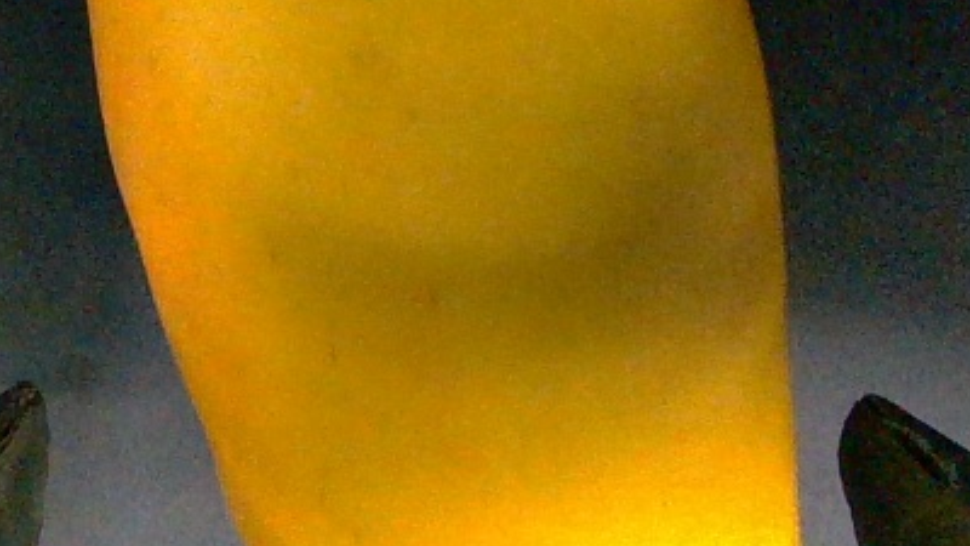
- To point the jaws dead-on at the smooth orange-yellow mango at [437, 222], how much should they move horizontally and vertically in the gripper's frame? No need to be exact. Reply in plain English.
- 0.00 m to the left and 0.04 m up to line up with the smooth orange-yellow mango at [437, 222].
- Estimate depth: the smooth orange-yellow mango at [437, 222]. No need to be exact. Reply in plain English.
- Maybe 0.07 m.
